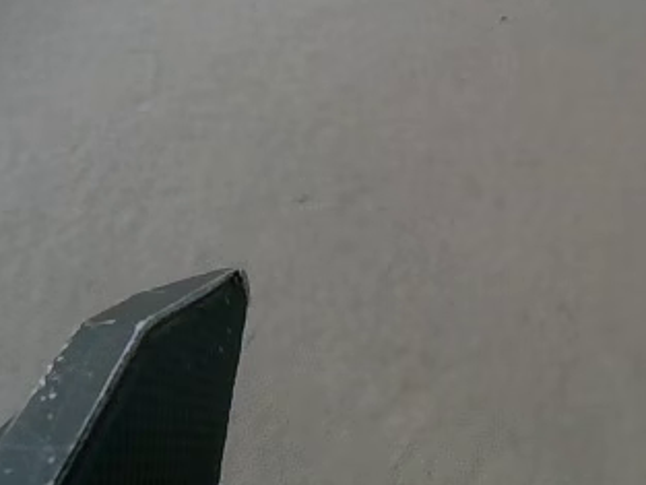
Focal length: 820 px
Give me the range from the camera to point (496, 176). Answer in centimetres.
18.8
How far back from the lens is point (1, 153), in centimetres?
18.4
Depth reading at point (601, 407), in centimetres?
15.2
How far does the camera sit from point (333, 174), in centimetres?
18.6
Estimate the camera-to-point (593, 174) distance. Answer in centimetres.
19.0
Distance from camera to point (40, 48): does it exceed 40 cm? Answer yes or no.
No
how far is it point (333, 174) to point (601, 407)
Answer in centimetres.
7.8
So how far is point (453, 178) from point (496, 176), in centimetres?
1.1
